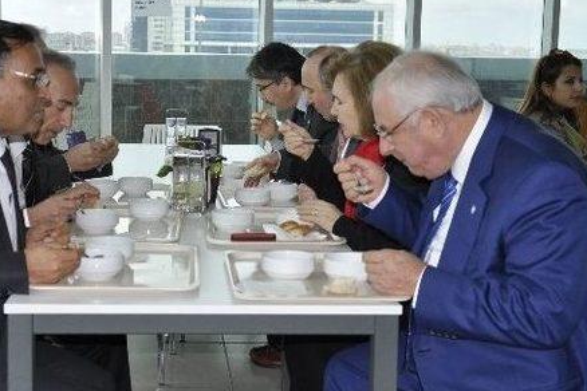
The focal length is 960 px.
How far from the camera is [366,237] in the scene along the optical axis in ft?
8.21

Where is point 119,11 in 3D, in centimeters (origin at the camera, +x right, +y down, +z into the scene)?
(-119, -126, 650)

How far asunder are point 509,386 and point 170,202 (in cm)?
152

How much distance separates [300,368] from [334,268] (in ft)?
2.43

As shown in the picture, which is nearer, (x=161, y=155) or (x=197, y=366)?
(x=197, y=366)

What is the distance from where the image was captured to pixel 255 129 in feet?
14.4

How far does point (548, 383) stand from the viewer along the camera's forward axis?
6.24ft

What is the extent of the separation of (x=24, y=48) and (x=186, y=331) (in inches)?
31.1

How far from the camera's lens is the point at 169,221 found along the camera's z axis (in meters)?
2.80

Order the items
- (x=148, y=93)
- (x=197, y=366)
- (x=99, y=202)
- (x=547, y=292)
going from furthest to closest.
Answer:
(x=148, y=93) → (x=197, y=366) → (x=99, y=202) → (x=547, y=292)

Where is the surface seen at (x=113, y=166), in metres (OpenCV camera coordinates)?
(-0.80, -0.13, 4.25)

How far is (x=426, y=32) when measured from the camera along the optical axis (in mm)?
6934

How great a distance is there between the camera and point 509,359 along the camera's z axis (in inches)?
76.2

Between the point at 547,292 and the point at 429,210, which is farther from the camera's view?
the point at 429,210

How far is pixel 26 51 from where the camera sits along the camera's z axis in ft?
7.19

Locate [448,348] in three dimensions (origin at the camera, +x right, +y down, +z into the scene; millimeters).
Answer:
(318, 315, 2008)

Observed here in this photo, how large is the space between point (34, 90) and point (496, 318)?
116cm

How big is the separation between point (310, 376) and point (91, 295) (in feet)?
3.08

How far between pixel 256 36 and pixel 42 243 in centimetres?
477

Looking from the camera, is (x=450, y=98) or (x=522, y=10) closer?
(x=450, y=98)

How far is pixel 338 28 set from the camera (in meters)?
6.88

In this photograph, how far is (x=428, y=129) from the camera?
78.2 inches

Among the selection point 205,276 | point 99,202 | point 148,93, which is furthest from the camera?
point 148,93
